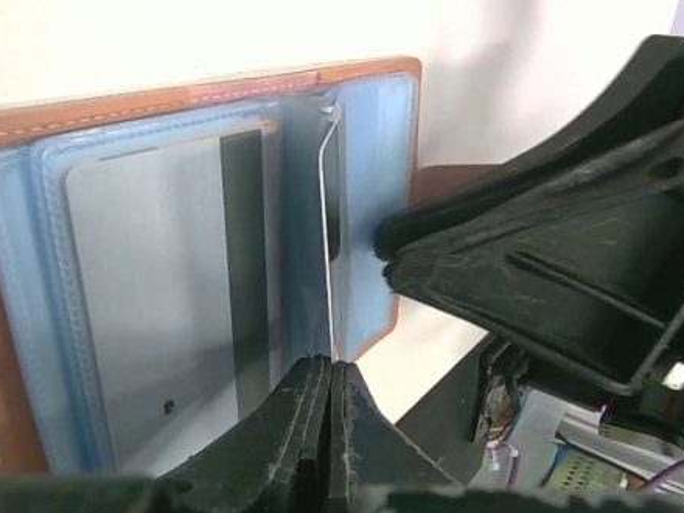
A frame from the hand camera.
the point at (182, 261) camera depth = 13.9 centimetres
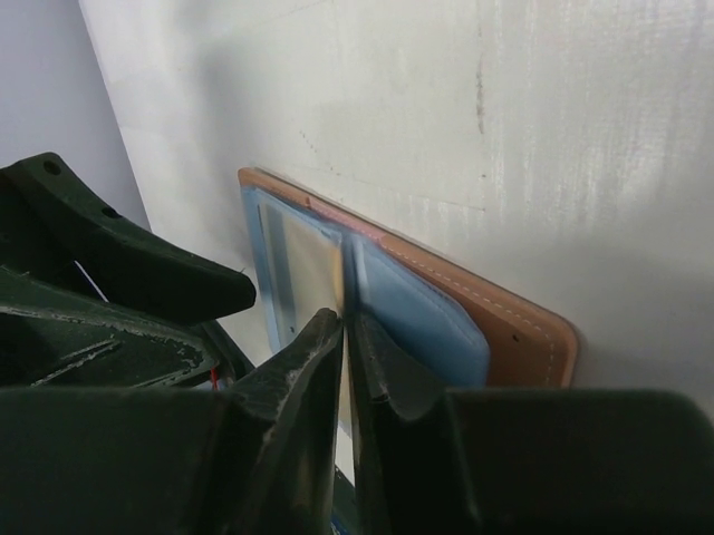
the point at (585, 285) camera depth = 7.8 centimetres
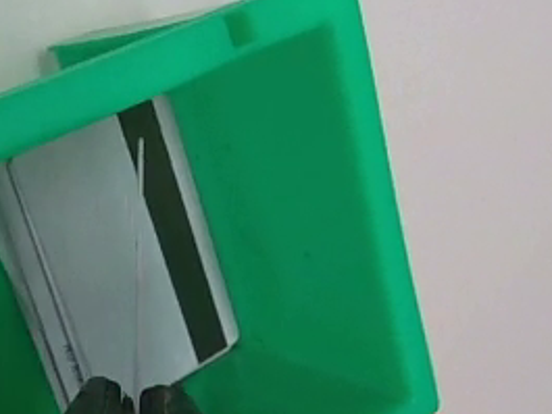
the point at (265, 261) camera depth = 23.9 centimetres
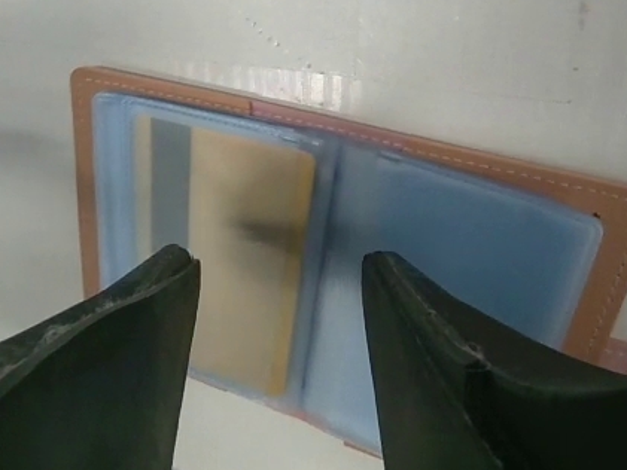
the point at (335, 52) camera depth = 14.4 centimetres
